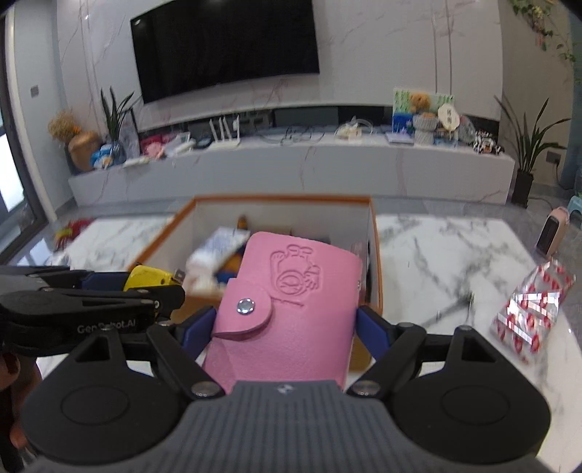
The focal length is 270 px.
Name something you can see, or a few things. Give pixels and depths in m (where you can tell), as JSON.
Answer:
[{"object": "red-and-silver foil packet", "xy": [531, 307]}, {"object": "white marble table", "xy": [436, 254], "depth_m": 0.445}, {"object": "pink snap wallet", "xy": [287, 309], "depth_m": 0.118}]

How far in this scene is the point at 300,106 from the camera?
5.107 feet

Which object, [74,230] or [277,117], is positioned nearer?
[74,230]

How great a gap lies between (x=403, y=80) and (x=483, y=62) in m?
0.612

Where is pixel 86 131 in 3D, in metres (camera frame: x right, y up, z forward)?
(-1.828, 1.069, 1.749)

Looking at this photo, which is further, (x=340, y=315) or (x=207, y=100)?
(x=207, y=100)

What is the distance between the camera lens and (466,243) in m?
0.459

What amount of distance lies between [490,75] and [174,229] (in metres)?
1.940

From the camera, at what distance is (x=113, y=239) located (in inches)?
23.78

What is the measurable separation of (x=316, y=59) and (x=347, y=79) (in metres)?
0.239

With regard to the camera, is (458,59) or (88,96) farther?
(88,96)

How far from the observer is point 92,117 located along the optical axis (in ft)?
5.545

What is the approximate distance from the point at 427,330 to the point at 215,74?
1.700 meters

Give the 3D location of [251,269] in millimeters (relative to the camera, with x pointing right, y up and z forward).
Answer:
(-18, -9, 129)

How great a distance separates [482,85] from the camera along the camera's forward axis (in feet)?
3.753

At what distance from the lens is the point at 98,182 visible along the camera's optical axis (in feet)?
5.992

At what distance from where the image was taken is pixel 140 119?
65.98 inches

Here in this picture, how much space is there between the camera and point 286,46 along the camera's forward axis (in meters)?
1.216
